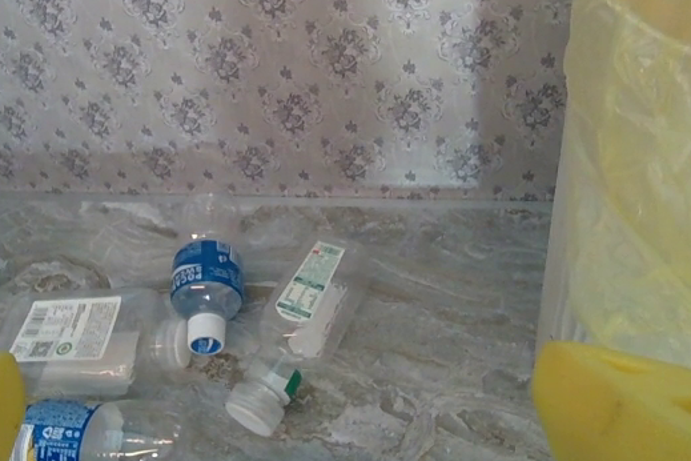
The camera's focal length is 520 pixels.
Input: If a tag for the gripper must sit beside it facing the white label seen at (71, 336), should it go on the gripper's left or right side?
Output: left
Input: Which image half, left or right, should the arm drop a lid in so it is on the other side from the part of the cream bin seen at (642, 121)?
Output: left
